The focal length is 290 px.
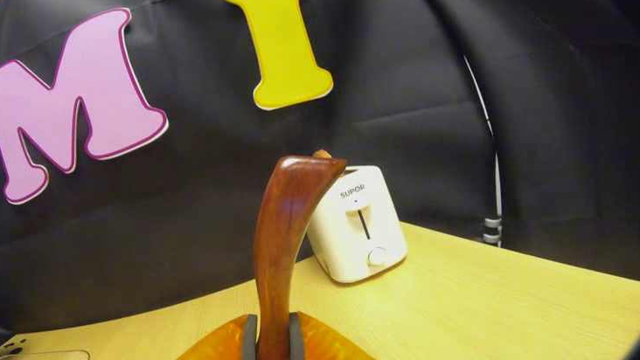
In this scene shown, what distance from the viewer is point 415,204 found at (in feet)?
1.940

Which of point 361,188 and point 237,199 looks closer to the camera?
point 361,188

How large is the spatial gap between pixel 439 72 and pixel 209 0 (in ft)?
1.626

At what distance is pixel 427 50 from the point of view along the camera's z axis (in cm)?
53.4

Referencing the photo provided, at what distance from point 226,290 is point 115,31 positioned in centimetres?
61.8

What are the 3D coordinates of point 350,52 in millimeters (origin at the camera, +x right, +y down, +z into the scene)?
(72, -290, 517)

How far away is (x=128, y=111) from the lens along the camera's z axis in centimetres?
37.5

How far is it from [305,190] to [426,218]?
21.96 inches

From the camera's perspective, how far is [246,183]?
1.613ft

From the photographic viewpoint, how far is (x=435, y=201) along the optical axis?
1.939 feet

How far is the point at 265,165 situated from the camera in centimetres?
50.0

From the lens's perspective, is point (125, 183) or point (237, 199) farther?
point (237, 199)

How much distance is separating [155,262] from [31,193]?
0.953 feet

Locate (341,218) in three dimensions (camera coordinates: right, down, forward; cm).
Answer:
(2.9, 5.7, 36.5)

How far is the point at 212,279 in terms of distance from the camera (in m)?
0.493

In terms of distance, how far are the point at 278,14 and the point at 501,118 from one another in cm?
51.8

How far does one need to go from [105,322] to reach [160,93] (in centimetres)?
56.2

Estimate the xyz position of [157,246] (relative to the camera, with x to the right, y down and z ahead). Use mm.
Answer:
(-293, 139, 437)

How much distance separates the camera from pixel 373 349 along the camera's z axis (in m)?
0.239

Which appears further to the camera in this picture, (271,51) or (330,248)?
(271,51)

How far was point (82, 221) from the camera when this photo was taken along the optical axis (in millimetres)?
363
